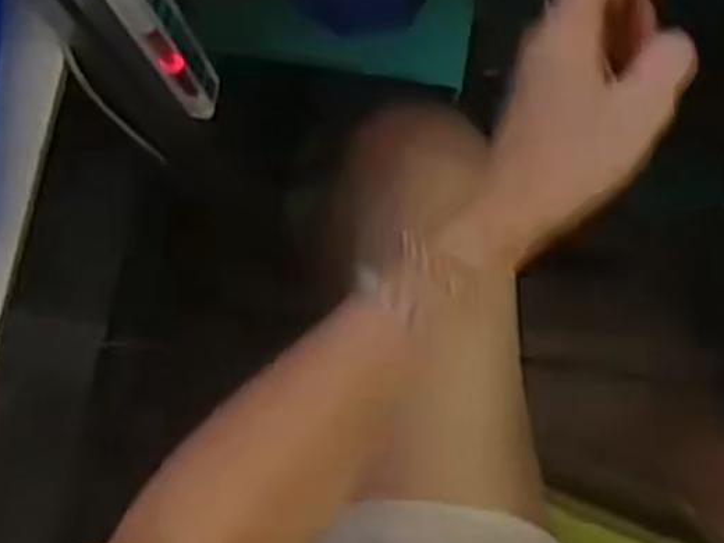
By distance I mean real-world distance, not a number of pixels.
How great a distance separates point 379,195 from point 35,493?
1.914 ft

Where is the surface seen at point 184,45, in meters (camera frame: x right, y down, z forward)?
(-0.095, -0.123, 0.536)

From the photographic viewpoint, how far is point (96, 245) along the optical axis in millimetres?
1011

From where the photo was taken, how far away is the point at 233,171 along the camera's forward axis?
3.451 feet

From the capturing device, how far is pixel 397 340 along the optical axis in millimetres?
403

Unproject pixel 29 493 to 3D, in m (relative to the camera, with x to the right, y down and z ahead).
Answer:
(-0.327, 0.217, 1.034)

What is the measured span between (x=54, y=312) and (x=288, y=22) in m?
0.543

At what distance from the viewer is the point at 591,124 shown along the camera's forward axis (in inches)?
15.92

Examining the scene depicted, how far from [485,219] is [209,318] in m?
0.731

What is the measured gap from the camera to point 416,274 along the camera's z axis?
15.77 inches

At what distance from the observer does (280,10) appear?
21.63 inches

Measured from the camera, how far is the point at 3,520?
101.6cm

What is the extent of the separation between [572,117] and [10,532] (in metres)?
0.815

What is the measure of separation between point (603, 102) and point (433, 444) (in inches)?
8.55

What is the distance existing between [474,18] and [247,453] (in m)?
0.334

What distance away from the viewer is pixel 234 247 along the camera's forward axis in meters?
1.086

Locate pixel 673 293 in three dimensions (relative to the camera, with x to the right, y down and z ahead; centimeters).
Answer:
(35.4, 2.3, 112.0)

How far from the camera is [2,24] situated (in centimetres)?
49.1
